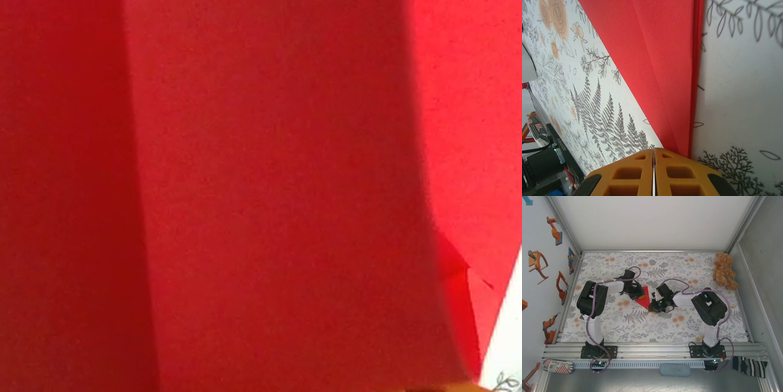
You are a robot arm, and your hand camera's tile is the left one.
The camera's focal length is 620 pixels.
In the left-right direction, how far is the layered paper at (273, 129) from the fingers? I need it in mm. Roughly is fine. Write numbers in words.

left: nine millimetres

